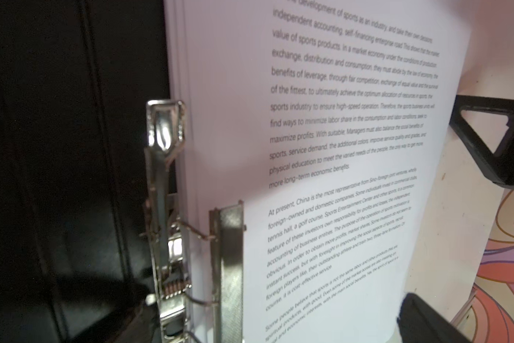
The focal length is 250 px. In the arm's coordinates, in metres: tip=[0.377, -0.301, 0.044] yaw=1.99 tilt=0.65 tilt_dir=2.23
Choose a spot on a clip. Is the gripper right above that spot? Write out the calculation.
Clip: pixel (225, 289)
Where the gripper would land: (244, 280)
Offset right in the picture ≈ -0.009 m
Offset up in the picture ≈ 0.001 m
Picture right, in the arm's axes = (cos(yaw), sin(yaw)) = (cos(1.99), sin(1.99)) = (-0.407, 0.913)
Picture up, in the arm's axes = (-sin(yaw), cos(yaw)) = (-0.913, -0.407)
Move = offset right × picture right + offset up × picture up = -0.009 × (-0.407, 0.913) + 0.001 × (-0.913, -0.407) = (0.003, -0.009) m
New position = tip + move = (0.377, -0.301) + (0.003, -0.009) = (0.380, -0.310) m
Length of the move = √(0.003² + (-0.009)²) = 0.009 m
Lined up (within 0.02 m)? 0.009 < 0.02, so yes
